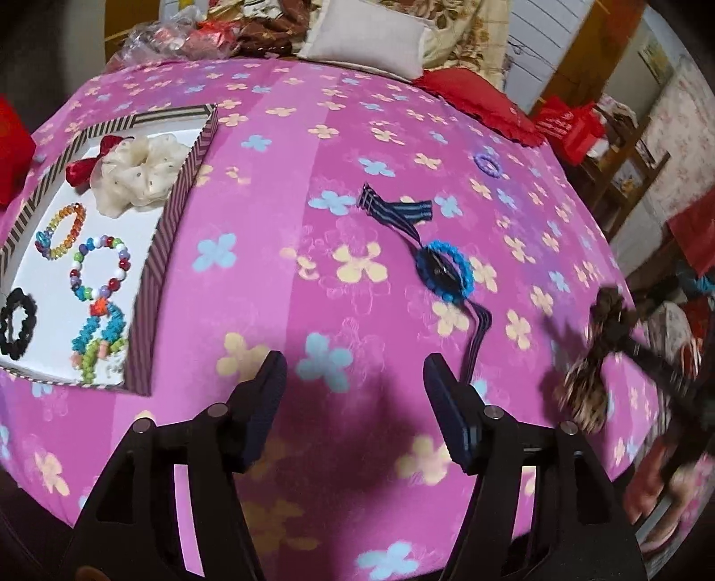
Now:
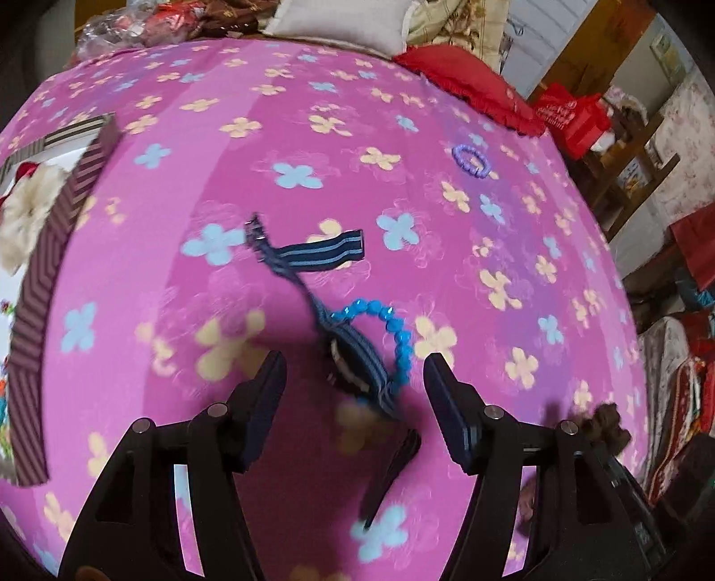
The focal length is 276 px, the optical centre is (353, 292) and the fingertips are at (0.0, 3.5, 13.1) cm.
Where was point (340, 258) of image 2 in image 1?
[420, 216]
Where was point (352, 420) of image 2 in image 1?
[443, 312]
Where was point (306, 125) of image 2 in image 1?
[371, 134]
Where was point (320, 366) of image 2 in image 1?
[419, 277]
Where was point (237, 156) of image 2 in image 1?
[329, 150]
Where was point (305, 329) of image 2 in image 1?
[407, 255]
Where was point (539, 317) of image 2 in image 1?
[549, 271]
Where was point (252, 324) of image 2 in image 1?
[372, 250]
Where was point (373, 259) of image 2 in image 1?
[438, 221]
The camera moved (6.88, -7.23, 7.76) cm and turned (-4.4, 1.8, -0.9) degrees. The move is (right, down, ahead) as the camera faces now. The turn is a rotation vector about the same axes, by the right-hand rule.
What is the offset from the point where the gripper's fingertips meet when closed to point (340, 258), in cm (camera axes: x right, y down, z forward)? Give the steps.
Same point in image 1: (420, 216)
Lens distortion: small
Without the rotation = (420, 216) rotated by (4.4, -1.8, 0.9) degrees = (414, 194)
Shift in x = 414 - 340 = 74 px
Pixels from centre = 414 - 353 = 61 px
Depth = (focal length * move right - pixels from centre * move ahead) / shift = (276 * 6.88 - 61 * 7.76) / 74 = (1898.88 - 473.36) / 74 = 1425.52 / 74 = 19.3 cm
Right of the camera = (x - centre x) * depth / focal length = (340 - 353) * 19.3 / 276 = -0.9 cm
Down from the camera = (y - centre y) * depth / focal length = (258 - 292) * 19.3 / 276 = -2.4 cm
From the fingertips = (right, down, depth) - fingertips = (-0.9, -2.4, 19.3) - (0.0, 3.5, 13.1) = (-0.9, -5.9, 6.2) cm
Is that point where the fingertips would close? no
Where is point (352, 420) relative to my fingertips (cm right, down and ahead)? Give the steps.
Same point in image 1: (443, 312)
Lens distortion: small
Without the rotation = (443, 312) rotated by (4.4, -1.8, 0.9) degrees = (433, 292)
Shift in y = 292 - 420 = -128 px
Pixels from centre = 292 - 292 = 0 px
Depth = (focal length * move down - pixels from centre * move ahead) / shift = (276 * (-7.23) - 0 * 7.76) / (-128) = (-1995.48 - 0) / (-128) = -1995.48 / (-128) = 15.6 cm
Right of the camera ≈ -0.1 cm
Down from the camera ≈ 7.9 cm
From the fingertips = (right, down, depth) - fingertips = (-0.1, 7.9, 15.6) - (0.0, 3.5, 13.1) = (-0.1, 4.4, 2.5) cm
Is that point where the fingertips would close? no
